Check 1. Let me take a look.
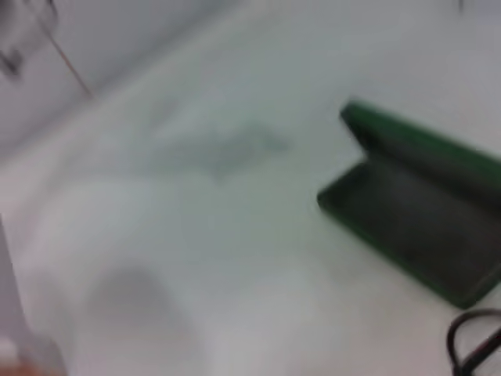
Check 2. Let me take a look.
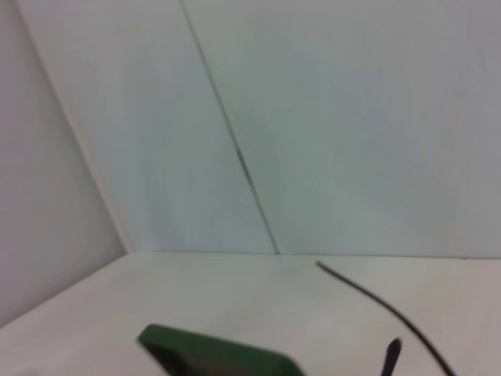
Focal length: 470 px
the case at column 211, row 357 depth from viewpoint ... 12.4 in
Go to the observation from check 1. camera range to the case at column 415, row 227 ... 14.3 in
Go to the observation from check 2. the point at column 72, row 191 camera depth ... 33.9 in
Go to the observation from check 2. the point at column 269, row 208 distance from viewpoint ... 25.1 in
